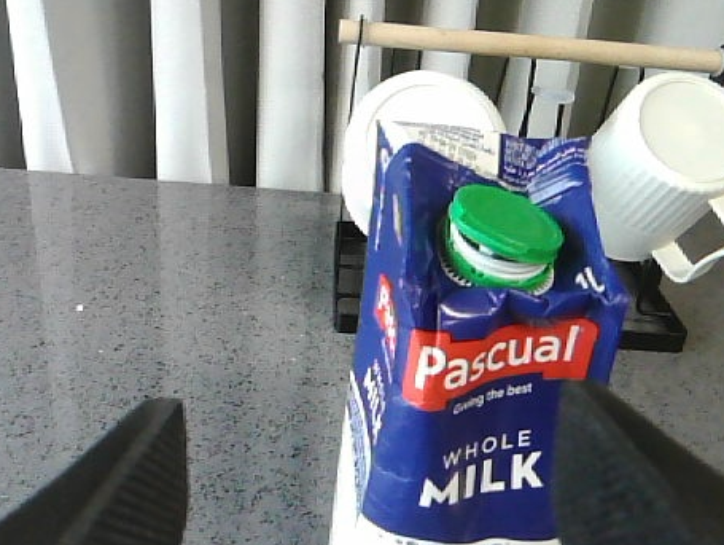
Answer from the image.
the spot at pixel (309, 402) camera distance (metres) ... 0.427
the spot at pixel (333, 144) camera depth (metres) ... 0.645
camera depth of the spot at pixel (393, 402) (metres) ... 0.192
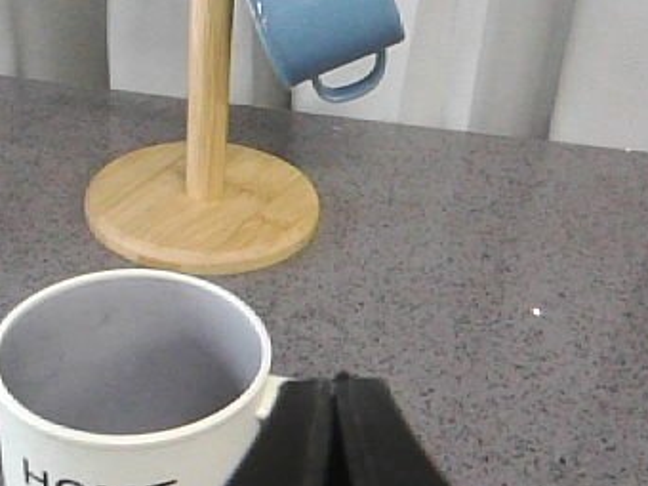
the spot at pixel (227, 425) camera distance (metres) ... 0.267
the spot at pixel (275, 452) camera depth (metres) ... 0.093
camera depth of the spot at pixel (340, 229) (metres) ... 0.539
